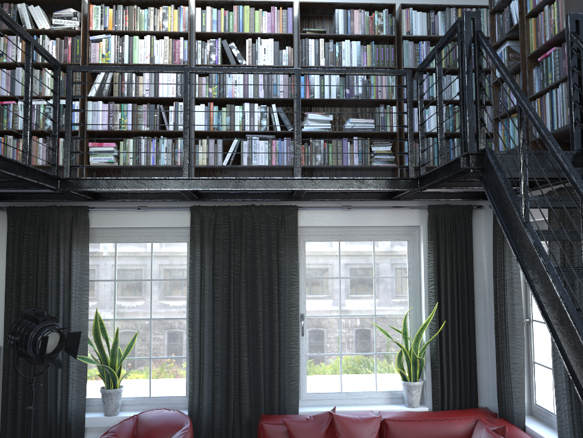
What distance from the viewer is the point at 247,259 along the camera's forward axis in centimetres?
530

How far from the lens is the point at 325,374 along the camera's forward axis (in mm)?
5501

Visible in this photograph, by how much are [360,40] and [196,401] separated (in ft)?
11.3

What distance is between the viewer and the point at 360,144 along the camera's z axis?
5224 mm

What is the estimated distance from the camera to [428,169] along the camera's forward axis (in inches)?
213

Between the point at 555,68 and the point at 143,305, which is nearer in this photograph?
the point at 555,68

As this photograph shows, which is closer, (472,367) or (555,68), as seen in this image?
(555,68)

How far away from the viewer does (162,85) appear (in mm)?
5175

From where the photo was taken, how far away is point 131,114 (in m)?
5.15

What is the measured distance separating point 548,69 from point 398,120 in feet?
5.58

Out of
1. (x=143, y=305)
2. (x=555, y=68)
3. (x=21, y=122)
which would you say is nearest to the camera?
(x=555, y=68)

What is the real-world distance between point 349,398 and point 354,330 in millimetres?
598

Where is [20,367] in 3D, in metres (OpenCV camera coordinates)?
(-2.24, 1.23, 5.12)

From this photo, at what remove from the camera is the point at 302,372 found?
5464mm

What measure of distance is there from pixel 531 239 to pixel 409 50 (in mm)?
2981

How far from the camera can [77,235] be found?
5.21 metres

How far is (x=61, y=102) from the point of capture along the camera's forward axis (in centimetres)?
512

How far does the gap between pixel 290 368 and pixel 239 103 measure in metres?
2.33

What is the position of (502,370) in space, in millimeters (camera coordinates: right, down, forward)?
(1752, 1255, 5043)

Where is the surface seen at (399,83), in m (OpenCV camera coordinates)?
(0.96, -1.21, 5.36)

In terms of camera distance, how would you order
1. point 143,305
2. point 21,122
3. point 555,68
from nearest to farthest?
point 555,68
point 21,122
point 143,305

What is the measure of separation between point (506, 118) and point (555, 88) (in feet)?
2.76
